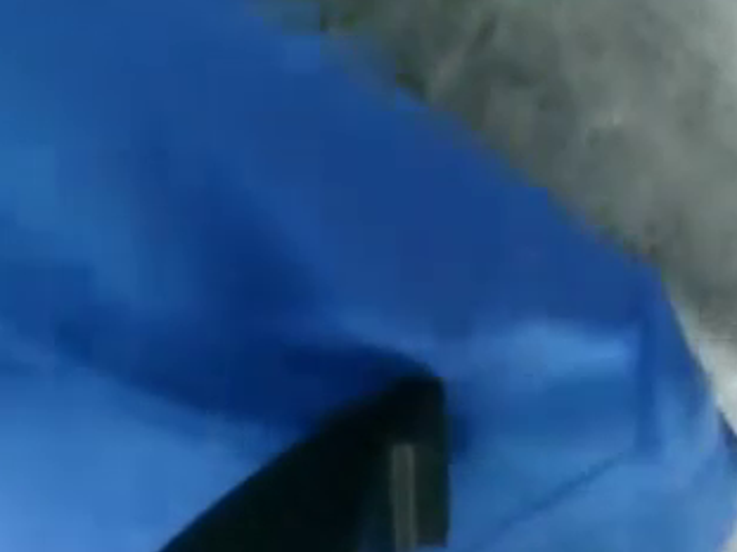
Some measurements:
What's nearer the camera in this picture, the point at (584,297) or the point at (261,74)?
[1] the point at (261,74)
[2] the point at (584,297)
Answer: [1]
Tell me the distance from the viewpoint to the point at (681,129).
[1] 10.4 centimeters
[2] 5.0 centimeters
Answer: [1]
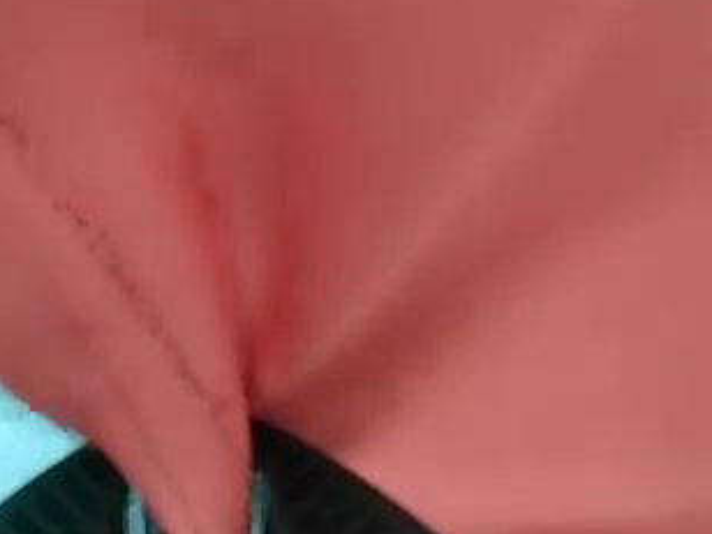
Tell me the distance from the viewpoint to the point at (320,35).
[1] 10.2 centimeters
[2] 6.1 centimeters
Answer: [1]
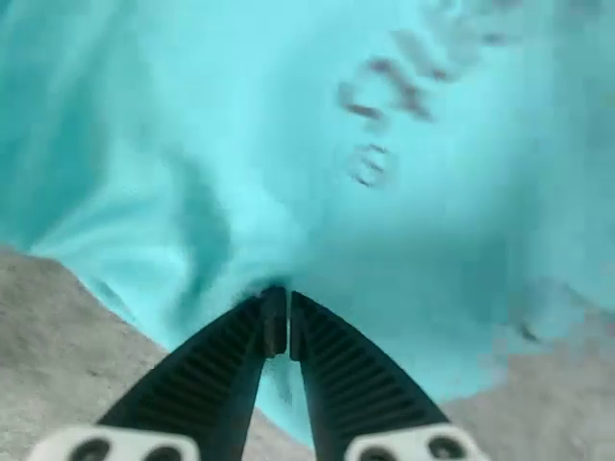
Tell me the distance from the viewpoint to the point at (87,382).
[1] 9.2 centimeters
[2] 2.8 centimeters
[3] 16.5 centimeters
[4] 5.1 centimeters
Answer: [3]
